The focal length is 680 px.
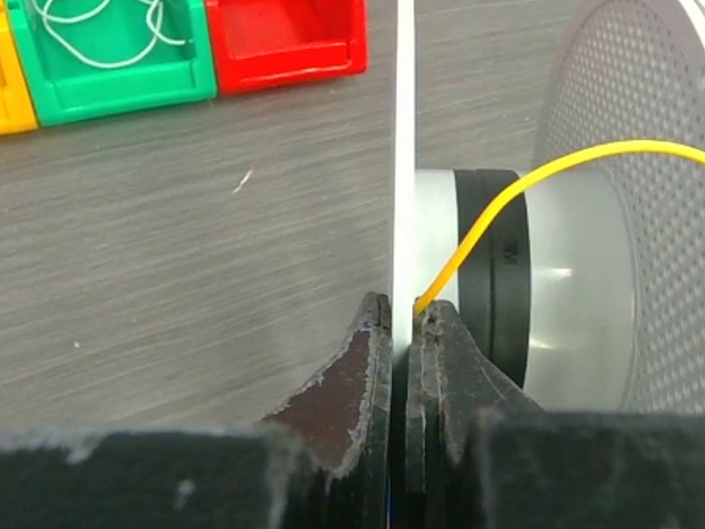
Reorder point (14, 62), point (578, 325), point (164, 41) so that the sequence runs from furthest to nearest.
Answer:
1. point (164, 41)
2. point (14, 62)
3. point (578, 325)

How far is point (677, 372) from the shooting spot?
13.8 centimetres

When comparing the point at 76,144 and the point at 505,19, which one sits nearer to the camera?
the point at 76,144

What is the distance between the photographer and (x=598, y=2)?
0.185m

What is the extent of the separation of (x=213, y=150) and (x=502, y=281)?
39.2cm

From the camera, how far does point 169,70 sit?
48.9 centimetres

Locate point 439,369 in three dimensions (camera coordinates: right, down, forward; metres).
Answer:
(0.013, 0.015, 0.100)

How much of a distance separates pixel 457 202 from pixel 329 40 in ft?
1.265

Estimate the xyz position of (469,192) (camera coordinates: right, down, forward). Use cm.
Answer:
(3.2, -2.0, 18.4)

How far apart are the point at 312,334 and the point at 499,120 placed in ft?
0.843

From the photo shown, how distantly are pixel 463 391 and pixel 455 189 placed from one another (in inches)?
4.03

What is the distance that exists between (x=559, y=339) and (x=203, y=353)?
33.3cm

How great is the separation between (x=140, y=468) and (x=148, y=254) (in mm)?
468

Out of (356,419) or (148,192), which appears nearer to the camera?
(356,419)

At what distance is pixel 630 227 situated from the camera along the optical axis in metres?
0.165

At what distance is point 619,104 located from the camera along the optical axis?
0.562 ft

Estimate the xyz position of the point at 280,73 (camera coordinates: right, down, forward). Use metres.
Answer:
(-0.054, -0.147, 0.522)

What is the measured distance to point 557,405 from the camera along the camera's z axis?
17.4cm

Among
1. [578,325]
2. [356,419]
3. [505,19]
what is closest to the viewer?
[356,419]

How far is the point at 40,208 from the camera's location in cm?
48.3

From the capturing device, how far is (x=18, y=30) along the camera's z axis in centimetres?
44.5

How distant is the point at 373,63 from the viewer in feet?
1.915

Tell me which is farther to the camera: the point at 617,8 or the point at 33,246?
the point at 33,246
